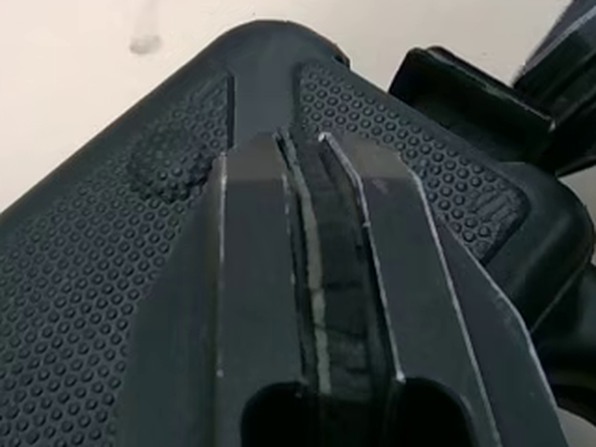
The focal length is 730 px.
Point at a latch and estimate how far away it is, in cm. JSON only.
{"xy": [472, 97], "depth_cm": 13.4}
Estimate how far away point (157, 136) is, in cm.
12.0
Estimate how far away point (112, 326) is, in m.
0.101
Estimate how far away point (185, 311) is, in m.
0.062
